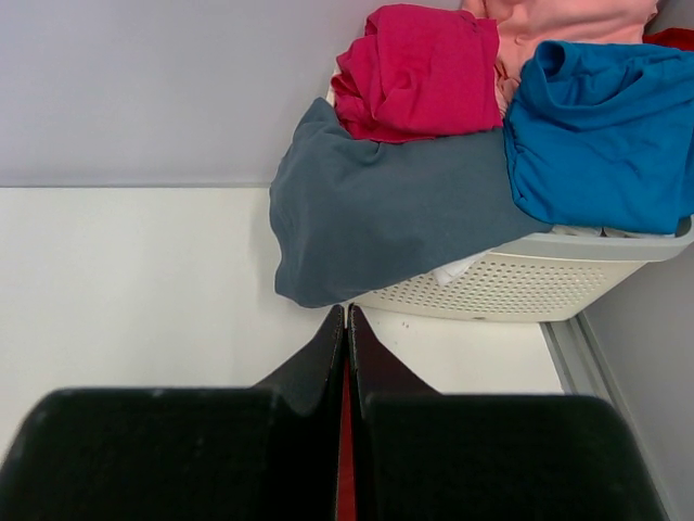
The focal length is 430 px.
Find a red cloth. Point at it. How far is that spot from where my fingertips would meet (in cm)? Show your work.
Where the fingertips would meet: at (348, 311), depth ≈ 14.9 cm
Red cloth: at (415, 80), depth ≈ 39.1 cm
Forward = object depth - fingertip depth = 39.1 - 14.9 = 24.2 cm
Right of the fingertips ≈ 6.0 cm
Down from the fingertips ≈ -18.5 cm
Distance = √(forward² + right² + down²) = √(24.2² + 6.0² + (-18.5)²) = 31.0 cm
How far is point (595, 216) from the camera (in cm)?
38.6
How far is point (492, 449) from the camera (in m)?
0.032
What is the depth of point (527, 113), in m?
0.418
